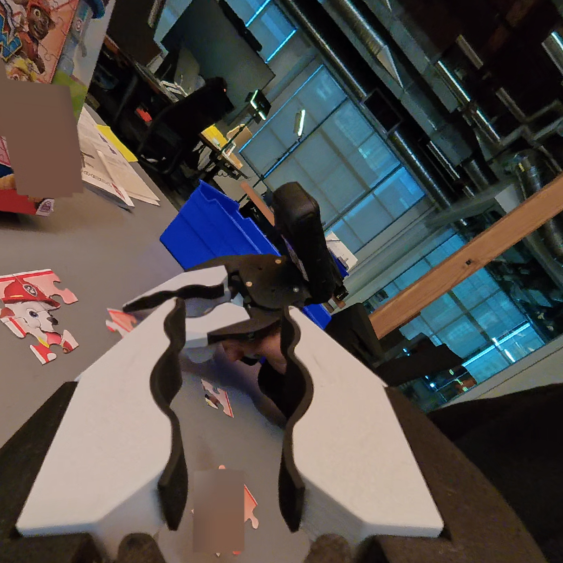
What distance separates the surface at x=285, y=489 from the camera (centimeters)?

7.3 centimeters.

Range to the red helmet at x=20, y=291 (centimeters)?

23.7 centimeters.

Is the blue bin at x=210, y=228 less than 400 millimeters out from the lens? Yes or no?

No.

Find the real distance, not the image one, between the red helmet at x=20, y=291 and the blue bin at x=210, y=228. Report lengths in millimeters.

313 millimeters.

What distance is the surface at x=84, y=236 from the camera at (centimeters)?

37.0 centimeters.

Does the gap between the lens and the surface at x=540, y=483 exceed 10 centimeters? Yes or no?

Yes.

